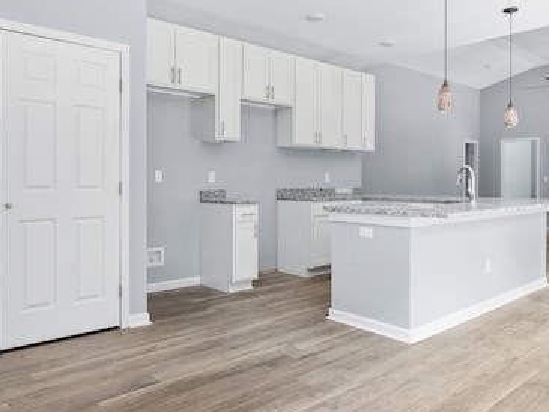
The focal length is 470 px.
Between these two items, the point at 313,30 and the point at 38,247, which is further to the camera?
the point at 313,30

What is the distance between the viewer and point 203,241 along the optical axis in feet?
16.5

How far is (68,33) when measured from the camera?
3.26 metres

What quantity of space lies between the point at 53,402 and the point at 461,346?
2434mm

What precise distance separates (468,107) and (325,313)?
7967 millimetres

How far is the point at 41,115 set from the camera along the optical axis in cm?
319

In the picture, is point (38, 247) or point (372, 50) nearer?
point (38, 247)

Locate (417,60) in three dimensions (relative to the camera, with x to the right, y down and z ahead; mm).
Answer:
(2379, -2413, 7602)

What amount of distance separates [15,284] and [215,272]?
2016 millimetres

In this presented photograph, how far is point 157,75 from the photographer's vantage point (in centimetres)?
420

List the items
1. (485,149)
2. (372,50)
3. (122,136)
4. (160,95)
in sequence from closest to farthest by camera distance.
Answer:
1. (122,136)
2. (160,95)
3. (372,50)
4. (485,149)

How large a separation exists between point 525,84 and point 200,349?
975cm

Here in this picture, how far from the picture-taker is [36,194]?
3205mm

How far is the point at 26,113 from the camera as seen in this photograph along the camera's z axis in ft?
10.3

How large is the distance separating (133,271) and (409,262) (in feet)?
6.75

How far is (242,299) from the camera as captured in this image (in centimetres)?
439

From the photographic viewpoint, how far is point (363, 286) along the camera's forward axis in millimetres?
3510

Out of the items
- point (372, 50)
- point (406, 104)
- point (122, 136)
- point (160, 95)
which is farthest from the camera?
point (406, 104)

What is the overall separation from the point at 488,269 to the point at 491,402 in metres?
1.84

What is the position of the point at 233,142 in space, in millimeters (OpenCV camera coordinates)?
(-437, -710, 5190)

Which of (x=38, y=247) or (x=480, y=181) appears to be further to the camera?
(x=480, y=181)

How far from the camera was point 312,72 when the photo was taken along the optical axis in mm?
5532

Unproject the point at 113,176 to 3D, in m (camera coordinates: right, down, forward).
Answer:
(-1.17, -0.22, 3.52)
